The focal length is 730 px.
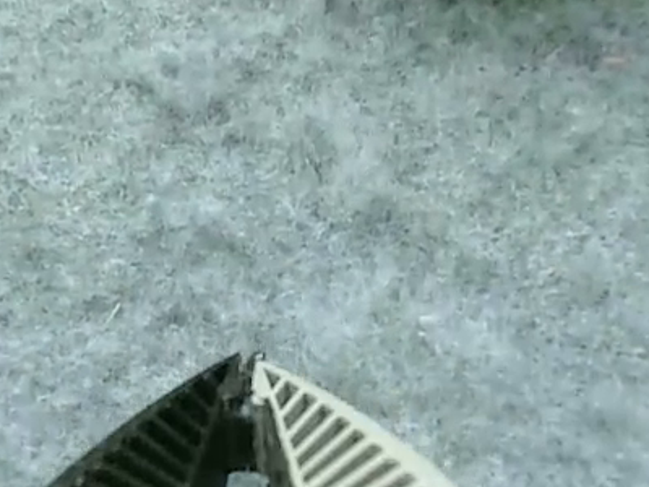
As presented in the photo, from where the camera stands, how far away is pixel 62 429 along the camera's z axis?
0.450 feet

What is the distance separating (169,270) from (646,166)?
0.300ft

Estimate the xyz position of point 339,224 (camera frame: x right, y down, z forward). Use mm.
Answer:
(3, -4, 140)

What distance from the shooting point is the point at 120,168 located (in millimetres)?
144

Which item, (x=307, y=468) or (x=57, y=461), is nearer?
(x=307, y=468)

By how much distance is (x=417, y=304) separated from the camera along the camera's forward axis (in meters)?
0.138

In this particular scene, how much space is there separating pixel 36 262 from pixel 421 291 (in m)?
0.075

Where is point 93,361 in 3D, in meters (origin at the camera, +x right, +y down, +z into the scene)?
(-0.045, 0.023, 0.139)

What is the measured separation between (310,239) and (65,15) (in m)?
0.068

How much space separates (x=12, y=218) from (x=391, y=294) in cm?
7.6

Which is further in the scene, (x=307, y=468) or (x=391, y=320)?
(x=391, y=320)

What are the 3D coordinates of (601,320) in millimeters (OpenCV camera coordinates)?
(50, 14, 136)

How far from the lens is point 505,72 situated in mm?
143

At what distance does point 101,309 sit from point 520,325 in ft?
0.260

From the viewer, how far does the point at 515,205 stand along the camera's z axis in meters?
0.139

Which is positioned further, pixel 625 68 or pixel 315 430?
pixel 625 68

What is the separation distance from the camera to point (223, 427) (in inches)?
4.54

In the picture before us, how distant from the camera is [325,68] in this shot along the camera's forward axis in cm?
14.5

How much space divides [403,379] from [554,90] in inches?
2.42

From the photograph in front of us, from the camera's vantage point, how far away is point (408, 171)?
0.141 metres

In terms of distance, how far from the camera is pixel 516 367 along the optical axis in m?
0.135
